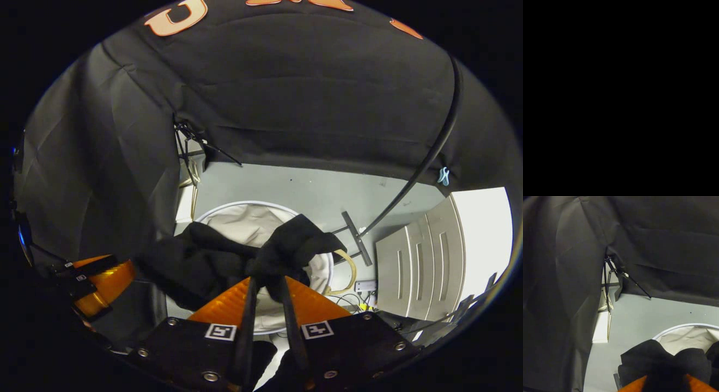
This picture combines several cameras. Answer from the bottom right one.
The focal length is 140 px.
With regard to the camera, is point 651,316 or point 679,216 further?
point 651,316

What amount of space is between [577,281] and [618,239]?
0.378 m

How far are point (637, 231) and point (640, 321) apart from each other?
0.668m

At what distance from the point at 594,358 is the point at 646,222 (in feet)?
3.282

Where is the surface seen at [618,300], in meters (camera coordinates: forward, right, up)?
(1.082, -0.021, -0.056)

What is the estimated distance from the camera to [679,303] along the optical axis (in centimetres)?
96.2

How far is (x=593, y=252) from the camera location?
0.794 m

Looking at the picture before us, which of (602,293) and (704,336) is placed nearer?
(704,336)

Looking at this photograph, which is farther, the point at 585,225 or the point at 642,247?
the point at 642,247

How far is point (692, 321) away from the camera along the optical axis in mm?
849

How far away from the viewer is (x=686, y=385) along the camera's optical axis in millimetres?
90

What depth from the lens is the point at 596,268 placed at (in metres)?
0.853

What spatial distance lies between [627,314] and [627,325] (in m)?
0.102

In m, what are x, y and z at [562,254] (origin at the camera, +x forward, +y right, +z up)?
(0.658, -0.323, 0.240)

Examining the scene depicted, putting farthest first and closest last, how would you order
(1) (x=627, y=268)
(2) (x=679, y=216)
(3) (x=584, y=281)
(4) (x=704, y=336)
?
(1) (x=627, y=268), (3) (x=584, y=281), (2) (x=679, y=216), (4) (x=704, y=336)

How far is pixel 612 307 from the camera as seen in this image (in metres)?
1.042

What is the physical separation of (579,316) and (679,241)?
77.5 cm

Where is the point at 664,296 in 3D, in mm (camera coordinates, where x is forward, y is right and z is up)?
(1015, 330, -19)

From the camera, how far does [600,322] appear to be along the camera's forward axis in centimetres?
97.0

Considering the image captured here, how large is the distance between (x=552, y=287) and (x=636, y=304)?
0.622 m

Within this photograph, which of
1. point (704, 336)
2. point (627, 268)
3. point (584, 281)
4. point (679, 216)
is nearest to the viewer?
point (704, 336)

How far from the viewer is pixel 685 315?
888 mm

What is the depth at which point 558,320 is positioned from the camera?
2.248 feet
